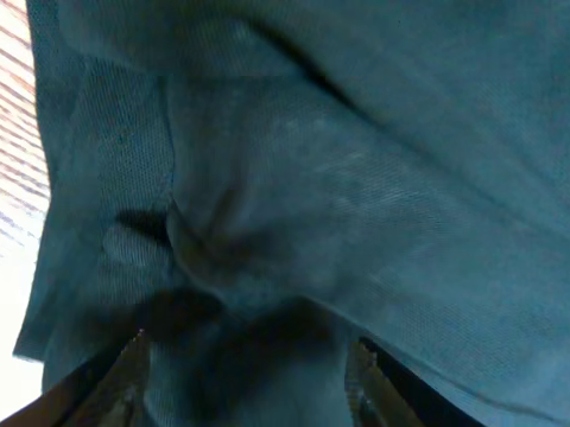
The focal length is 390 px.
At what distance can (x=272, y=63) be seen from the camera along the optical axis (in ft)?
0.365

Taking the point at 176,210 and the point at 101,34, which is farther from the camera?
the point at 176,210

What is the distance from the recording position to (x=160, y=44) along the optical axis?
103 mm

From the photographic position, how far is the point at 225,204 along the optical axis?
0.119 metres

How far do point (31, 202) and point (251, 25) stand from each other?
8.3cm

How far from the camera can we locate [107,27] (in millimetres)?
98

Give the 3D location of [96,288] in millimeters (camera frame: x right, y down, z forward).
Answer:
(-60, 24, 117)

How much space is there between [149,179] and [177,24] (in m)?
0.044

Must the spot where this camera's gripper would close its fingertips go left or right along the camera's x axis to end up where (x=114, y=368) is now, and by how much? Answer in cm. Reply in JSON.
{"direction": "left", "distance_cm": 2.3}

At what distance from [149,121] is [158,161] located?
1.2cm

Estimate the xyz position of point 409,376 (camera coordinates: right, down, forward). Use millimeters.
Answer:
(23, 30, 73)

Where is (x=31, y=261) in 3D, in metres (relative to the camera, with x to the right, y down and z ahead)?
(-0.081, 0.015, 0.116)

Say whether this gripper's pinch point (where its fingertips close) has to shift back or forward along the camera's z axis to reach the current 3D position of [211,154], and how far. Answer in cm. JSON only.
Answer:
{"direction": "forward", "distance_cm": 1.9}

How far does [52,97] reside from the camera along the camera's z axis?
10.2 cm

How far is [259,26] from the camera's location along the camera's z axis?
0.107m

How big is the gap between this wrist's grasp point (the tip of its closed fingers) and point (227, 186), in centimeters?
4.9

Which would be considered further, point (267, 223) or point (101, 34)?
point (267, 223)

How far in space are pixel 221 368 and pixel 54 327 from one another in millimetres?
57

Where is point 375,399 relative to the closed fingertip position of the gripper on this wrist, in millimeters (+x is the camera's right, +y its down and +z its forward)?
(27, 2, -18)

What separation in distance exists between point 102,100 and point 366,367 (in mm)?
96

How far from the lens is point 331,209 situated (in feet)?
0.404

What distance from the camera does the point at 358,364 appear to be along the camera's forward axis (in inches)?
3.50

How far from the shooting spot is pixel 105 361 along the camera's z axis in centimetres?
7.2

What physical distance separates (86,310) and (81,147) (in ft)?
0.168
